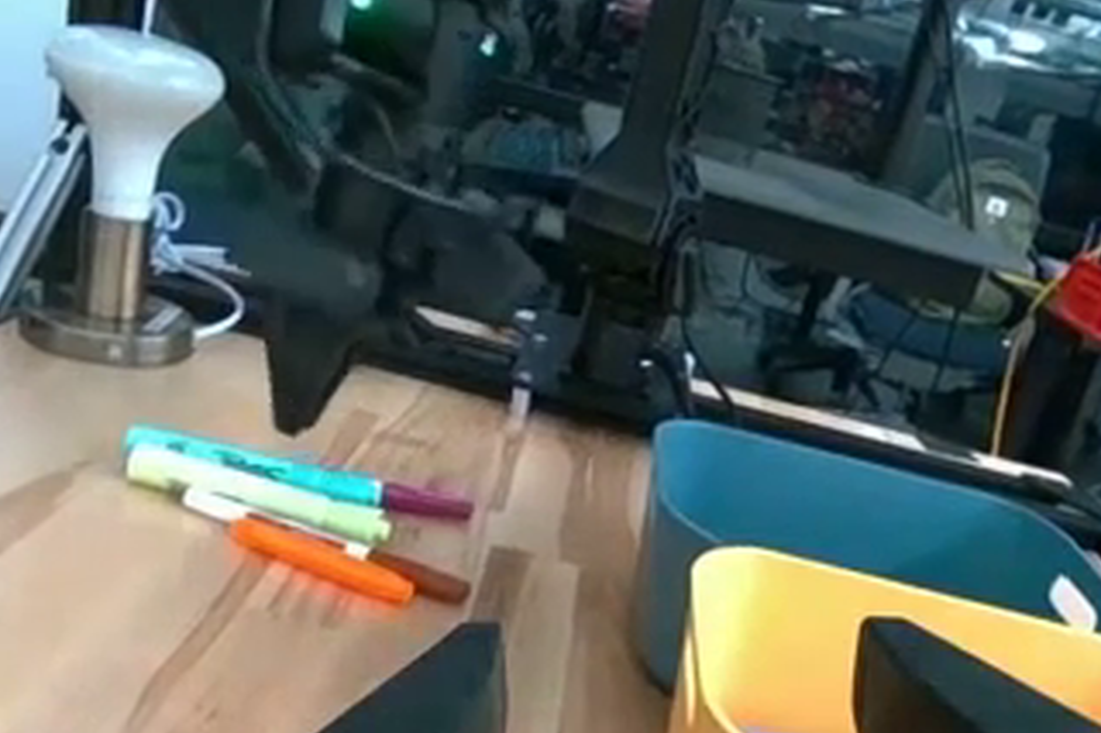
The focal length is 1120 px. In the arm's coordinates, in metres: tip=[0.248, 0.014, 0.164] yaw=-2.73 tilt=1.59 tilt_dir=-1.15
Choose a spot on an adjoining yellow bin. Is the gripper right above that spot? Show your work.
Adjoining yellow bin: pixel (779, 607)
Spot straight below the gripper: below the image
Gap right in the image ≈ 0.093 m
Gap up in the image ≈ 0.277 m
Image right, in the arm's axes = (cos(yaw), sin(yaw)) = (cos(-2.73), sin(-2.73)) = (-0.916, -0.400)
Image up, in the arm's axes = (-sin(yaw), cos(yaw)) = (0.400, -0.916)
Move = gap right * image right + gap up * image up = 0.093 * (-0.916, -0.400) + 0.277 * (0.400, -0.916) = (0.026, -0.291) m
Target = tip + move = (0.248, 0.014) + (0.026, -0.291) = (0.274, -0.277) m
Distance to move = sqrt(0.026^2 + (-0.291)^2) = 0.292 m
Lined up (within 0.02 m)? 0.292 >= 0.02, so no
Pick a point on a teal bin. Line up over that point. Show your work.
Teal bin: pixel (755, 490)
Spot straight below the gripper: below the image
Gap right in the image ≈ 0.096 m
Gap up in the image ≈ 0.377 m
Image right, in the arm's axes = (cos(yaw), sin(yaw)) = (cos(-2.73), sin(-2.73)) = (-0.916, -0.400)
Image up, in the arm's axes = (-sin(yaw), cos(yaw)) = (0.400, -0.916)
Move = gap right * image right + gap up * image up = 0.096 * (-0.916, -0.400) + 0.377 * (0.400, -0.916) = (0.063, -0.384) m
Target = tip + move = (0.248, 0.014) + (0.063, -0.384) = (0.311, -0.370) m
Distance to move = sqrt(0.063^2 + (-0.384)^2) = 0.389 m
Lined up before the move (within 0.02 m)? 0.389 >= 0.02, so no
